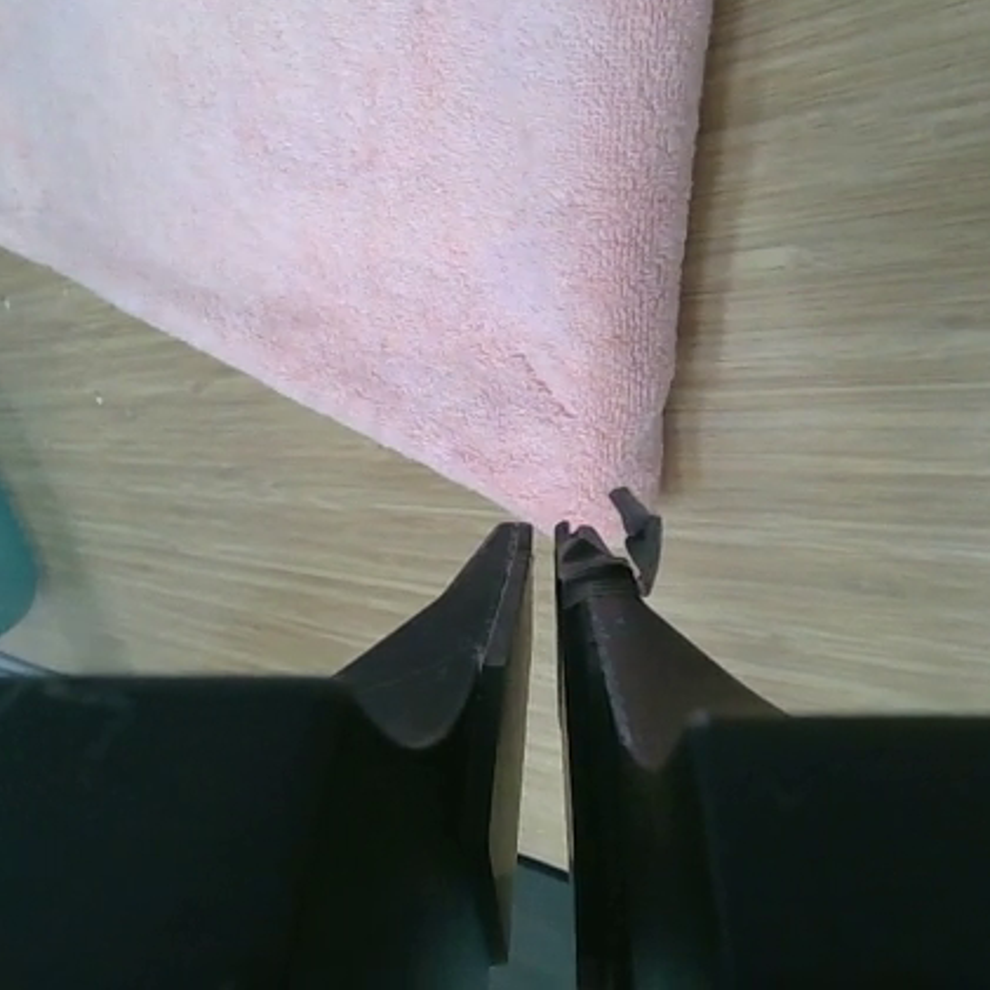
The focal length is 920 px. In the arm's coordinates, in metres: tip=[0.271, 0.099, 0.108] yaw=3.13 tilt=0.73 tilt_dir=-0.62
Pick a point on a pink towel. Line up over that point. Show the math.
Pink towel: at (349, 118)
Going straight down, the gripper lands at: (787, 349)
Gap right in the image ≈ -0.121 m
Gap up in the image ≈ 0.044 m
Image right, in the arm's axes = (cos(yaw), sin(yaw)) = (cos(3.13), sin(3.13)) = (-1.000, 0.012)
Image up, in the arm's axes = (-sin(yaw), cos(yaw)) = (-0.012, -1.000)
Move = gap right * image right + gap up * image up = -0.121 * (-1.000, 0.012) + 0.044 * (-0.012, -1.000) = (0.120, -0.045) m
Target = tip + move = (0.271, 0.099) + (0.120, -0.045) = (0.391, 0.054) m
Length of the move = sqrt(0.120^2 + (-0.045)^2) = 0.128 m
Lined up to begin with (within 0.02 m)? 0.128 >= 0.02, so no
